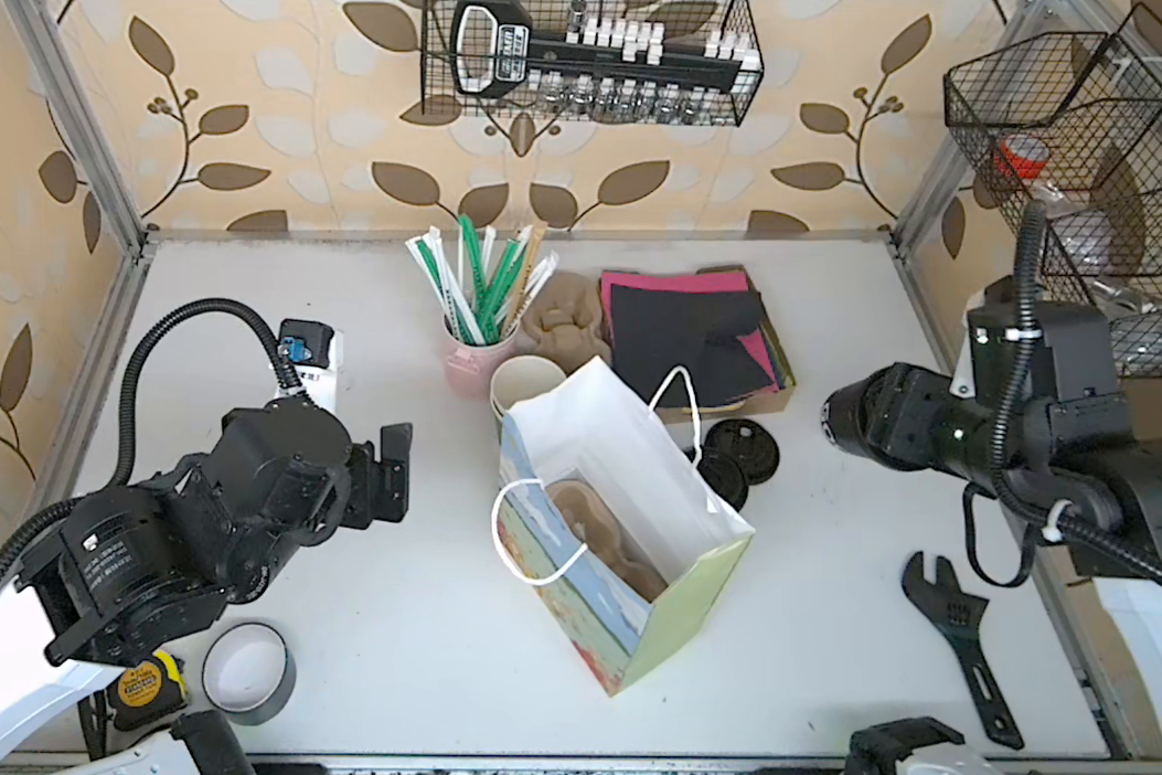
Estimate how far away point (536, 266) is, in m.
0.952
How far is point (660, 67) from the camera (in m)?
0.838
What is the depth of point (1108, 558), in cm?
39.5
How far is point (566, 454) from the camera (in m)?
0.884
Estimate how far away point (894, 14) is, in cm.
98.1
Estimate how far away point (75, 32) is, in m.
1.008
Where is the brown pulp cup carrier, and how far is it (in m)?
(594, 521), 0.905 m
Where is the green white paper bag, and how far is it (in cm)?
(628, 538), 87.6 cm
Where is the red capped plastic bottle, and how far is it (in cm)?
(1021, 155), 88.9 cm
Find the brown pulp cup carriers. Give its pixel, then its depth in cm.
(566, 328), 104.8 cm
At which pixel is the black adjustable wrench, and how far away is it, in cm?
(959, 614), 85.8 cm
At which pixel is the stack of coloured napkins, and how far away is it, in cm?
(678, 339), 101.9 cm
